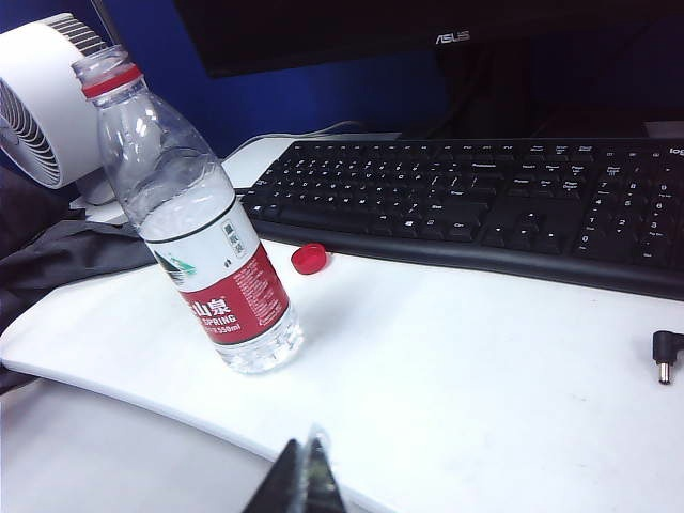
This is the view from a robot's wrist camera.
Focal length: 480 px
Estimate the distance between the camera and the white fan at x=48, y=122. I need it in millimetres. Maybe 586 mm.
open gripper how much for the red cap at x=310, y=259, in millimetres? Probably around 33 mm.
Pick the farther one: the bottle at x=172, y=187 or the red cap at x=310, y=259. Probably the red cap.
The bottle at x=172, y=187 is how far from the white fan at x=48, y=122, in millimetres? Around 429 mm, point to point.
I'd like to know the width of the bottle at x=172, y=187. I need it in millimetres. Around 59 mm across.
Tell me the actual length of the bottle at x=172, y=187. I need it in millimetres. About 224 mm, I think.
